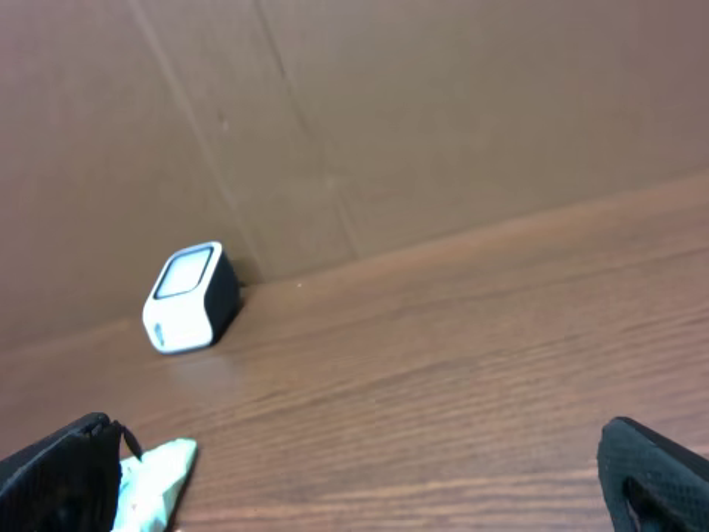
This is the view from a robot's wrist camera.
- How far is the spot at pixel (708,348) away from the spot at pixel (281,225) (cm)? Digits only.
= 50
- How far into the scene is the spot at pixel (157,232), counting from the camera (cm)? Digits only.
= 70
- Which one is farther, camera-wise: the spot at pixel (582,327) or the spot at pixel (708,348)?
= spot at pixel (582,327)
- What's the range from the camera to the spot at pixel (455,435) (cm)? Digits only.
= 33
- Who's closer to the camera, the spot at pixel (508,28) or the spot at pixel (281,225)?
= spot at pixel (508,28)
